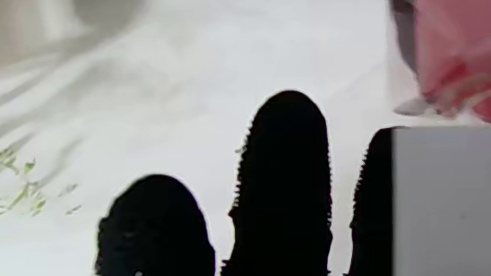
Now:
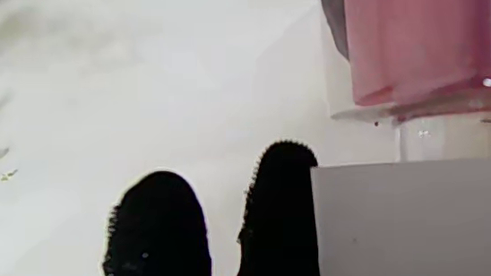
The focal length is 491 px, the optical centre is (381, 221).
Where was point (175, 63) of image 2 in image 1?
[236, 115]
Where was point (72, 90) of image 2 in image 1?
[140, 135]
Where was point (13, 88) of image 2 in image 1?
[88, 130]
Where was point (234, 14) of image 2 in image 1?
[295, 73]
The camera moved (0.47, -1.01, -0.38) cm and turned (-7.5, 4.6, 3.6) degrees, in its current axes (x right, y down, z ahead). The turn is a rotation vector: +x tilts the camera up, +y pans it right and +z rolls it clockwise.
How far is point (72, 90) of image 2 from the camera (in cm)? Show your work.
Match in image 1: (140, 135)
Lens distortion: small
With the camera's turn undone = (140, 135) rotated by (7.5, -4.6, -3.6) degrees = (73, 79)
Parallax in y = 79 − 90 = -11 px
Pixels from centre = 79 − 221 = -142 px
Depth = (focal length × move down − pixels from centre × move ahead) / parallax = (491 × (-1.01) − (-142) × (-0.38)) / (-11) = (-495.91 − 53.96) / (-11) = -549.87 / (-11) = 50.0 cm
